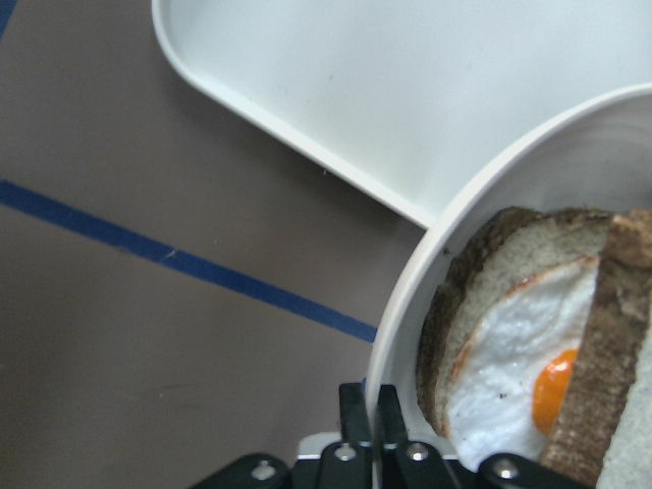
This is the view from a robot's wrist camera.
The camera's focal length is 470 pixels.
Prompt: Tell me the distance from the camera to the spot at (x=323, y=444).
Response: 0.12 m

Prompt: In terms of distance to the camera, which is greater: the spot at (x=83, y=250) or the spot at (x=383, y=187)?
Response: the spot at (x=383, y=187)

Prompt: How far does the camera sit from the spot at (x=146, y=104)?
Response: 0.21 m

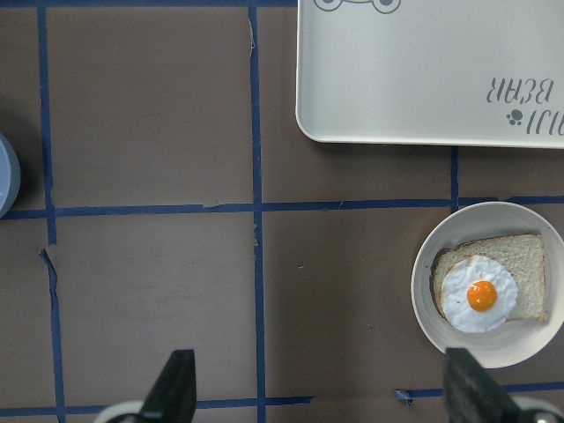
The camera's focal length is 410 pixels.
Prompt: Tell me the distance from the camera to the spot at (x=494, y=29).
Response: 0.49 m

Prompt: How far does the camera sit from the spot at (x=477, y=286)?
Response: 0.47 m

